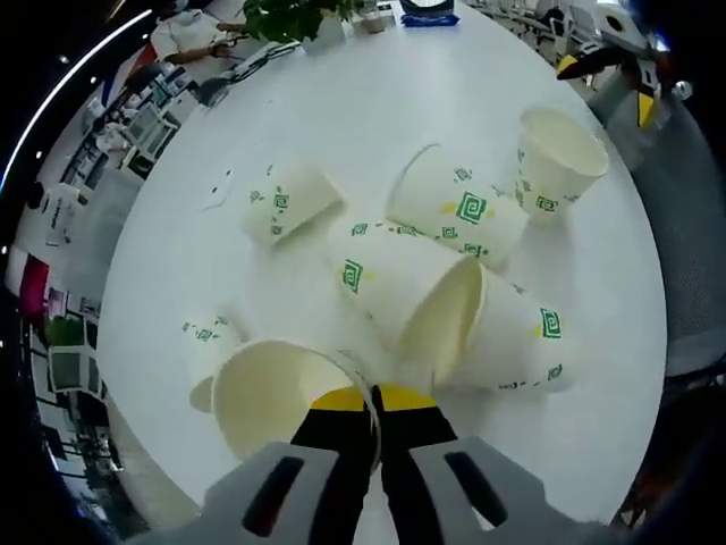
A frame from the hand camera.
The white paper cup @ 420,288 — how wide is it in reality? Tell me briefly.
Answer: Best guess: 0.055 metres.
